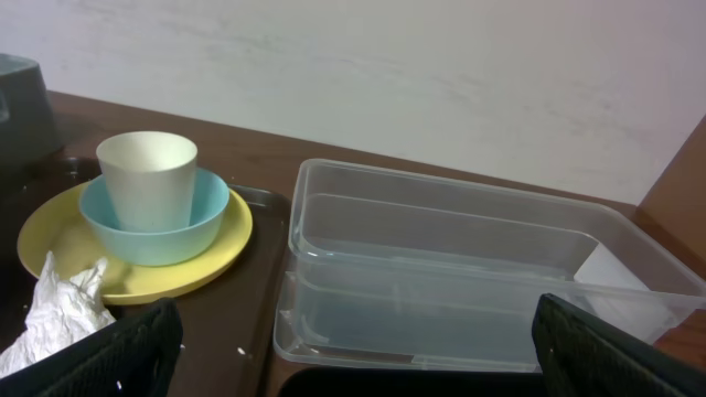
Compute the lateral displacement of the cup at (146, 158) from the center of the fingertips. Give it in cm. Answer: To line the gripper up with the cup at (146, 158), it needs to move 18.2 cm to the left.
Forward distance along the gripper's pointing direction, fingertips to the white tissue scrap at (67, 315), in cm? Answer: The approach depth from the fingertips to the white tissue scrap at (67, 315) is about 9.6 cm.
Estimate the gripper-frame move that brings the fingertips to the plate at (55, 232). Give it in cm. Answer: Measured from the fingertips in gripper coordinates, the plate at (55, 232) lies 25.4 cm to the left, 8.3 cm down and 19.1 cm forward.
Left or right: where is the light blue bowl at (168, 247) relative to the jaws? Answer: The side of the gripper that the light blue bowl at (168, 247) is on is the left.
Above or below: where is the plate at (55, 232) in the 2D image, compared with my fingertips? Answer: The plate at (55, 232) appears above the fingertips in the 2D image.
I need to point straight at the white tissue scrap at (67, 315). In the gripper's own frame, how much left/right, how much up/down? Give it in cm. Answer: The alignment correction needed for the white tissue scrap at (67, 315) in the gripper's own frame is 17.5 cm to the left and 8.7 cm down.
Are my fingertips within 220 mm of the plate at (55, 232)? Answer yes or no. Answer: no
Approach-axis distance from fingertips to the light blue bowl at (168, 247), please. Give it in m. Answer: Moving straight along its axis, the tool tip reaches the level of the light blue bowl at (168, 247) after 0.175 m.
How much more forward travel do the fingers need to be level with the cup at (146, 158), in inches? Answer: To be level with the cup at (146, 158), the gripper must still advance 9.0 in.
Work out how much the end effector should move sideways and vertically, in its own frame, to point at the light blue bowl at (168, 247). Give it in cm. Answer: The sideways and vertical offset from the gripper's axis to the light blue bowl at (168, 247) is 14.9 cm to the left and 8.7 cm down.
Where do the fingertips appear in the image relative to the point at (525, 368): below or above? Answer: In the image, the fingertips are above the point at (525, 368).
